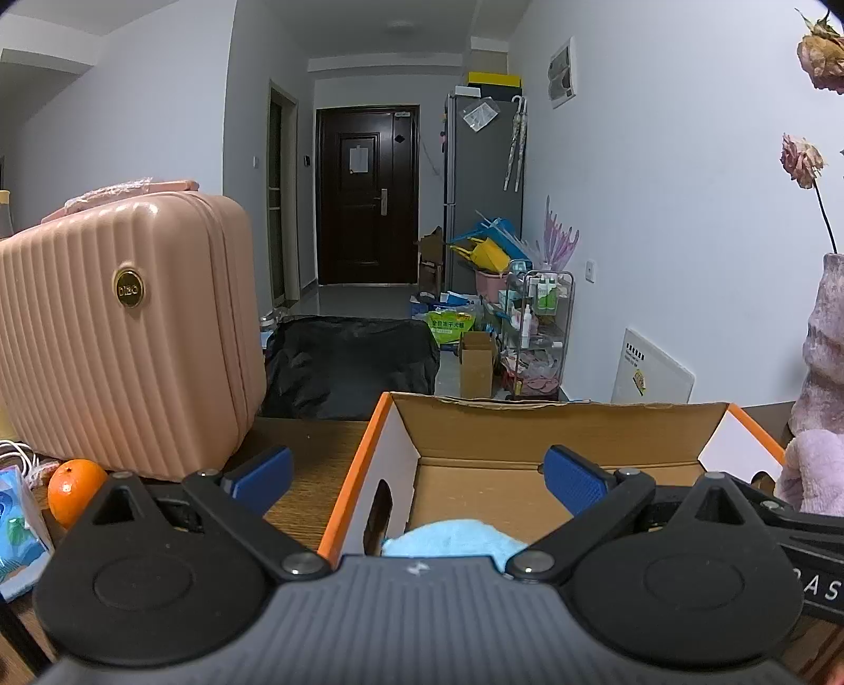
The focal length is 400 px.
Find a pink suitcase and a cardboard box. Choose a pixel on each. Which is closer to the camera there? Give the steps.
Pink suitcase: pixel (133, 358), depth ~ 22.7 cm
Cardboard box: pixel (476, 350), depth ~ 196.6 cm
Depths: 22.7 < 196.6
Answer: pink suitcase
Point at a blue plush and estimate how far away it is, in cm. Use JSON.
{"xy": [464, 536], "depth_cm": 17.7}
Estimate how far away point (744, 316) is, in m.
0.684
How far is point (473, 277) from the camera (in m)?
2.737
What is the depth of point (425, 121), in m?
3.918
